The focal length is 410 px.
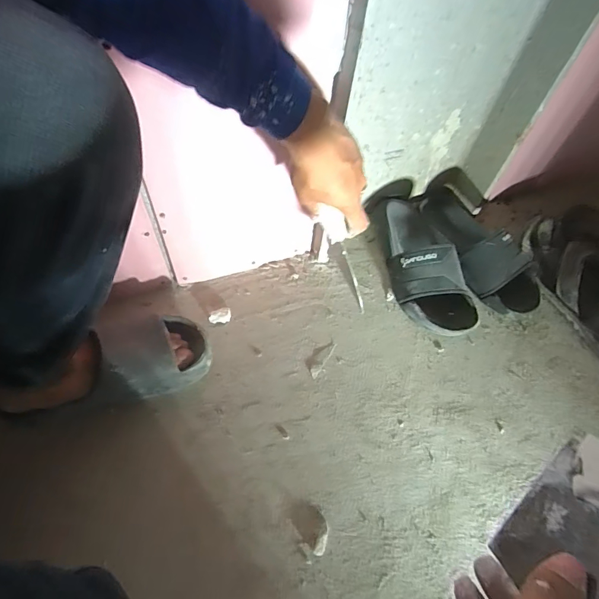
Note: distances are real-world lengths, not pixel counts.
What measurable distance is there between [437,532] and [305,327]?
322 mm

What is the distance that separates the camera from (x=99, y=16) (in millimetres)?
247

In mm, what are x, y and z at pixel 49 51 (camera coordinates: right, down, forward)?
(-106, -106, 174)

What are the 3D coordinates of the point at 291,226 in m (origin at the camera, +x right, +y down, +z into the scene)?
(-0.013, -0.116, 0.648)

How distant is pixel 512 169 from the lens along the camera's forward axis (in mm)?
725

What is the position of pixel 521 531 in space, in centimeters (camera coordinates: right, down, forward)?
(13.3, 13.9, 24.4)

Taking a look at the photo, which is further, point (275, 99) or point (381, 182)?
point (381, 182)

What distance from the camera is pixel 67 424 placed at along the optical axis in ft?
1.734

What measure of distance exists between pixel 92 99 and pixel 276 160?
0.349 meters

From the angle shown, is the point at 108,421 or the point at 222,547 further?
the point at 108,421

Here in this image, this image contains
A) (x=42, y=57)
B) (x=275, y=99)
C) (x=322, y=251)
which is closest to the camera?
(x=42, y=57)

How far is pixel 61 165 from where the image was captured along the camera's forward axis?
0.185m

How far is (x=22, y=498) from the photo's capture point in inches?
18.58

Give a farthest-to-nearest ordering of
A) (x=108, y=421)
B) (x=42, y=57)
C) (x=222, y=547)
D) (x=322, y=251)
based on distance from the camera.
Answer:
(x=322, y=251)
(x=108, y=421)
(x=222, y=547)
(x=42, y=57)

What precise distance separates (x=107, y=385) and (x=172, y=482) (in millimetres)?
146

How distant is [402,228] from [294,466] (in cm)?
44.0

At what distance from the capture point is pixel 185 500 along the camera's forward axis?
49.9 centimetres

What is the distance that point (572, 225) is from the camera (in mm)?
751

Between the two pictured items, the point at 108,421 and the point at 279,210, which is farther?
the point at 279,210

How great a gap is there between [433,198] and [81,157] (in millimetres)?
697

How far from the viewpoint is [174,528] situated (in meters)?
0.478

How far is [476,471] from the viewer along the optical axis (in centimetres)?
54.4

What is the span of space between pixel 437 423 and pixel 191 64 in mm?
520
